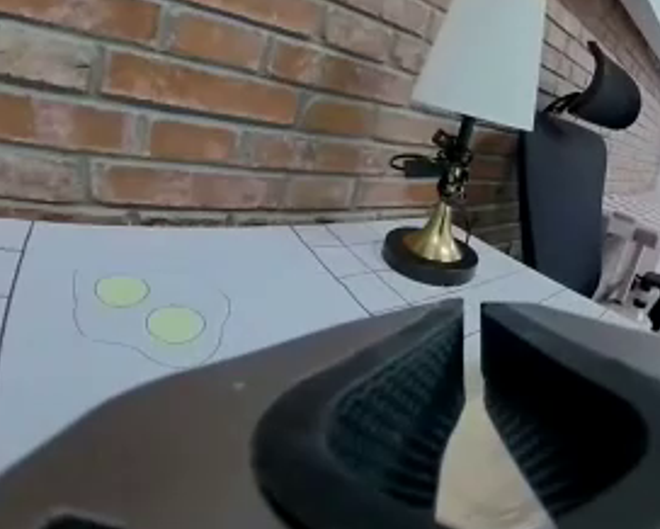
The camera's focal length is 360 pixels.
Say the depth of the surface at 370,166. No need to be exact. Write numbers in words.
Fifty-seven centimetres
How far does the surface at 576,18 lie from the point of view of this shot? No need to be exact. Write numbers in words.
Sixty-four centimetres
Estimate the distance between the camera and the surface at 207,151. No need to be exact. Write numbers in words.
Forty-five centimetres
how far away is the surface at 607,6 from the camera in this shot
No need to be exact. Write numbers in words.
Sixty-seven centimetres
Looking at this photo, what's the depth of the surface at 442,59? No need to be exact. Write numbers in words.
Thirty-four centimetres
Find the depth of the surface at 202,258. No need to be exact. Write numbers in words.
Forty-two centimetres
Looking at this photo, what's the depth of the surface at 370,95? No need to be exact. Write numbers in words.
Fifty-one centimetres
